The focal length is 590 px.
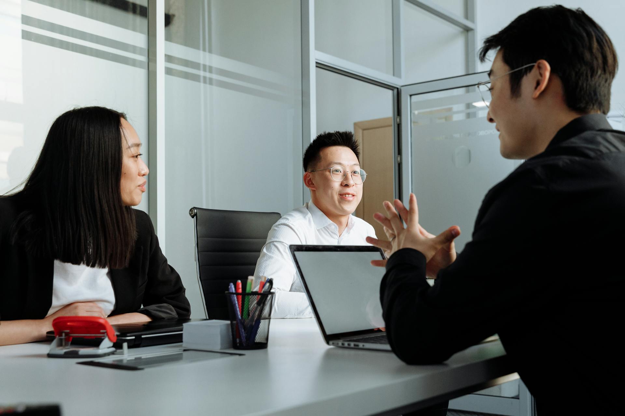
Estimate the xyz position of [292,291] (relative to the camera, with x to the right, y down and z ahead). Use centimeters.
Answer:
(-7, 29, 204)

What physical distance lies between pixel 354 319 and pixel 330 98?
13.8 feet

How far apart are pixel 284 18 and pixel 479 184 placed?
1934 mm

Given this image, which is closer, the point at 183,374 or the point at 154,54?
the point at 183,374

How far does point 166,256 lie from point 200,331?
2094 millimetres

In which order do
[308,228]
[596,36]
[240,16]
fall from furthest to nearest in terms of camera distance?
[240,16] → [308,228] → [596,36]

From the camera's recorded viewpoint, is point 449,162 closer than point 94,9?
No

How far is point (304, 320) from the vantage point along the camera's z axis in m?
1.63

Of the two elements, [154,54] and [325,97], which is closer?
[154,54]

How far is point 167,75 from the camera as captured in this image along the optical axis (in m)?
3.27

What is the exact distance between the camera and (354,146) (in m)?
2.63

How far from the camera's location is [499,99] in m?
1.08

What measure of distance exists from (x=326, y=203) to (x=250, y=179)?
136 centimetres

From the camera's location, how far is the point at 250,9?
374 centimetres

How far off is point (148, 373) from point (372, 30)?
14.6ft

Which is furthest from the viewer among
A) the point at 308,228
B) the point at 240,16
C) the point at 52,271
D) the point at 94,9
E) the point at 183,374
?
the point at 240,16

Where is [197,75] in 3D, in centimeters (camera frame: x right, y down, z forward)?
(-67, -77, 343)

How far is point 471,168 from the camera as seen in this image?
4613mm

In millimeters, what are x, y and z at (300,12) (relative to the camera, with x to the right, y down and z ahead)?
(-81, -1367, 4121)

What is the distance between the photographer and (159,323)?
1.38m

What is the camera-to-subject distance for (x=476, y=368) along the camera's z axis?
912 millimetres

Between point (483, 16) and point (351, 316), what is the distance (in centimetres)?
491

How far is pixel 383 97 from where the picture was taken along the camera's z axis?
17.9ft
